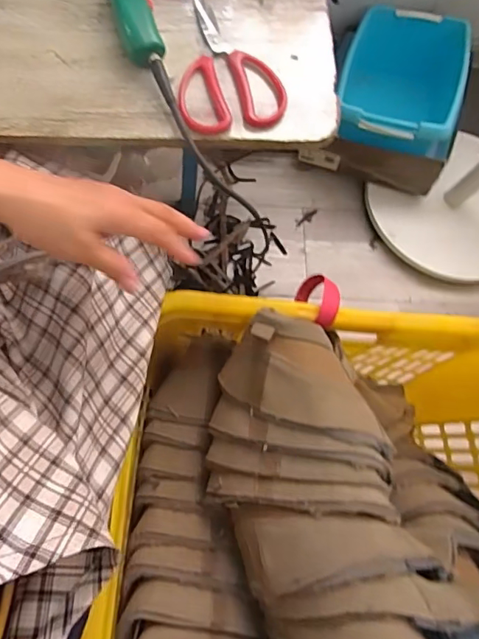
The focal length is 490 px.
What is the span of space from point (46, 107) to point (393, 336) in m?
0.47

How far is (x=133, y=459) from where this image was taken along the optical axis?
24.15 inches

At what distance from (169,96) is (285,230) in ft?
2.01

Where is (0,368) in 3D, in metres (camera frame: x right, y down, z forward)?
(-0.192, 0.031, 0.379)

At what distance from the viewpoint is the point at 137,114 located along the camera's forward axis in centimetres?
45.9

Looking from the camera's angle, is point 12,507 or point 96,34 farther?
point 96,34

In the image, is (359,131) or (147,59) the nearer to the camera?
(147,59)

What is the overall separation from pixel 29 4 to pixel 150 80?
0.19 metres

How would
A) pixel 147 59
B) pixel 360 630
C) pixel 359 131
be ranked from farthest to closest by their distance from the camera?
pixel 359 131, pixel 360 630, pixel 147 59

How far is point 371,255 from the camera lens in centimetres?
105.9

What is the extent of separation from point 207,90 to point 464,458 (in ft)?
2.11

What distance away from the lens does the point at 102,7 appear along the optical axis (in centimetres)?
48.6

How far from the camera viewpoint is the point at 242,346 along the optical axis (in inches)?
22.95

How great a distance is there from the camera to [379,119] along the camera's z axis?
905mm

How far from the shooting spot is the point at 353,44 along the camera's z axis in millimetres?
1072

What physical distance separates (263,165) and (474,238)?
451mm

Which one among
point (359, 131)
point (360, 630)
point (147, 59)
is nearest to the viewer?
point (147, 59)

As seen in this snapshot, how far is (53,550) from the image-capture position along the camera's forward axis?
270 mm

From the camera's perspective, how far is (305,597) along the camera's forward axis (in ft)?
1.81

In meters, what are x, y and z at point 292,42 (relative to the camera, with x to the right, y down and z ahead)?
(0.055, -0.314, 0.505)

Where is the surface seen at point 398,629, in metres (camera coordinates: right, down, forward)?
(0.132, 0.262, 0.545)

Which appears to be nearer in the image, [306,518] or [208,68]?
[208,68]

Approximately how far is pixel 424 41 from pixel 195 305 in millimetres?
874
